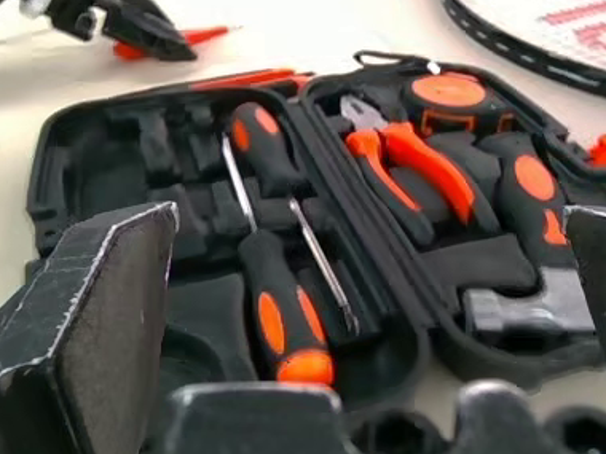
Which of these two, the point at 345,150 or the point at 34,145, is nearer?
the point at 345,150

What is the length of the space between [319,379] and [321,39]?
385 mm

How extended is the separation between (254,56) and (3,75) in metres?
0.186

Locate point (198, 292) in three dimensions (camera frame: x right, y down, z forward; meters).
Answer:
(-0.042, 0.026, 0.261)

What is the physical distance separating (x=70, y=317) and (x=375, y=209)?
24.3cm

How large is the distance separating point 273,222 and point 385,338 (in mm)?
80

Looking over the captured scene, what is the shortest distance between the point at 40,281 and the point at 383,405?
16.0 centimetres

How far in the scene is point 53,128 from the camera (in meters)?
0.353

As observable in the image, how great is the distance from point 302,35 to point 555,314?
1.219 feet

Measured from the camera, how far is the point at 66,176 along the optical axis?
1.079 feet

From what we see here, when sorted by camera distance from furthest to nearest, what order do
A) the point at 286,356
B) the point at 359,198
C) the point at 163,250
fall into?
the point at 359,198, the point at 286,356, the point at 163,250

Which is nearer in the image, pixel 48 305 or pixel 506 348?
pixel 48 305

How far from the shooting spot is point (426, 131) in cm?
38.3

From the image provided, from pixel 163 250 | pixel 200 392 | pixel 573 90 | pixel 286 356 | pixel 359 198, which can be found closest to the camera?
pixel 200 392

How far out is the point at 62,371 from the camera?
64 mm

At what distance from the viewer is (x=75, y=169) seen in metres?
0.345

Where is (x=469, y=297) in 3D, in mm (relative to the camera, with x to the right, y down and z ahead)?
(70, 29, 260)

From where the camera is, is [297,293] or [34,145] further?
[34,145]

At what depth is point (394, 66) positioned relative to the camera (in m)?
0.428

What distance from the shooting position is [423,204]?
0.317 metres

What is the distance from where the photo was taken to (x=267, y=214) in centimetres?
30.2

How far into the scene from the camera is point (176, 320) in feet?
0.818

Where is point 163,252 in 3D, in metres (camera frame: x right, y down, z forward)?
(-0.022, 0.004, 0.101)
